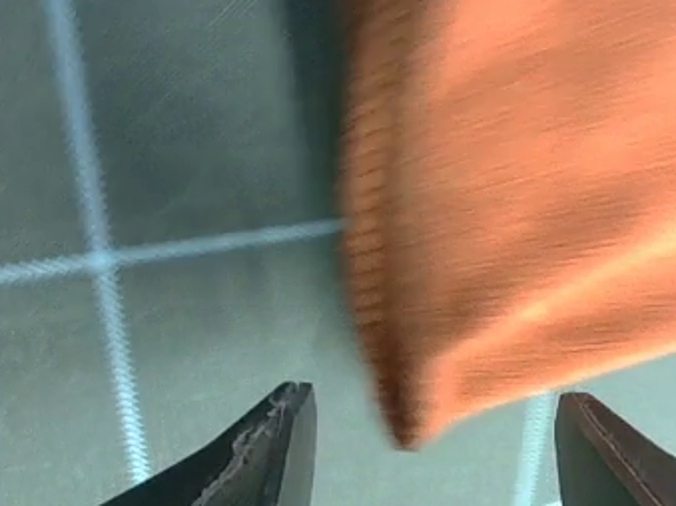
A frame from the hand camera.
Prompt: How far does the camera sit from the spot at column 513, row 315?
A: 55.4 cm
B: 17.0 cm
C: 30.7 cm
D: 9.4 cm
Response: B: 17.0 cm

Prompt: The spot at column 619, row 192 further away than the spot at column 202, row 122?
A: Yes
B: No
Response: A: Yes

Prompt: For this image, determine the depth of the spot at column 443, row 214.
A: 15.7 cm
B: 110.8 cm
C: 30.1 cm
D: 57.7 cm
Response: A: 15.7 cm

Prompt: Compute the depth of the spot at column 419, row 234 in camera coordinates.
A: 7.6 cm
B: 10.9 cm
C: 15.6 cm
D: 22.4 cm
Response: C: 15.6 cm

